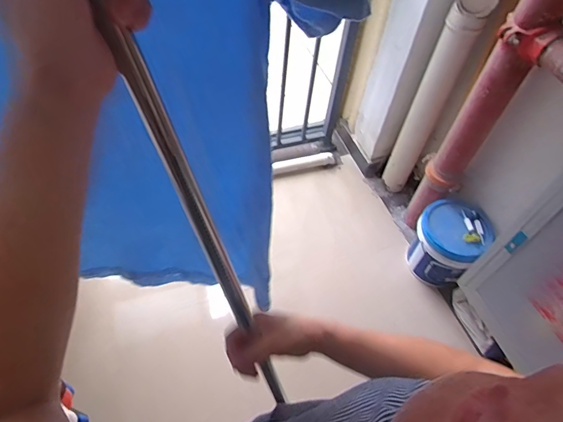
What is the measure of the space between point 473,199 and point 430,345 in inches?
43.36

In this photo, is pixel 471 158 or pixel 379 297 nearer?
pixel 471 158

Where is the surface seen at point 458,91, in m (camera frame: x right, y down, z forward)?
(0.627, -0.425, 1.399)

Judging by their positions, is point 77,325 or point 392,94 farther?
point 392,94

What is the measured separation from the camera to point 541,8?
3.102 ft

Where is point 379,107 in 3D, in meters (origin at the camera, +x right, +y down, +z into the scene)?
(0.396, -0.418, 1.600)

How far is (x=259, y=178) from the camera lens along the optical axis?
0.440 meters

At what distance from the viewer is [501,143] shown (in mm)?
1249

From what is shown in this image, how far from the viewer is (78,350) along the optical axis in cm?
127.6

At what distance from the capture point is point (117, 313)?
1.398 m

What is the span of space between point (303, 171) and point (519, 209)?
0.851 meters

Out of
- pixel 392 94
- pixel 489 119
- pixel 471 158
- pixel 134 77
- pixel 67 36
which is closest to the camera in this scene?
pixel 67 36

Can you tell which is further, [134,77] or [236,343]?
[236,343]

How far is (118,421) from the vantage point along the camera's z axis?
4.121 ft

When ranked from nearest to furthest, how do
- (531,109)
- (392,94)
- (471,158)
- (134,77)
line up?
1. (134,77)
2. (531,109)
3. (471,158)
4. (392,94)

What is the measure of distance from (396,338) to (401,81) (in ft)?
3.962

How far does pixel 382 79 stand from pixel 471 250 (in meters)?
0.714

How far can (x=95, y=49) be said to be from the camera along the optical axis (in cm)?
22.5

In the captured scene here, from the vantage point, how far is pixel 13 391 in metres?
0.230

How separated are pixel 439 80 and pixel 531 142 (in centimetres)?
38.9

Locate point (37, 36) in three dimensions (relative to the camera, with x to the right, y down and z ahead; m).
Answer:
(-0.122, -0.088, 0.199)

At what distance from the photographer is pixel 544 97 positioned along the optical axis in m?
1.042

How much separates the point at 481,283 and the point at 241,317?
3.452ft
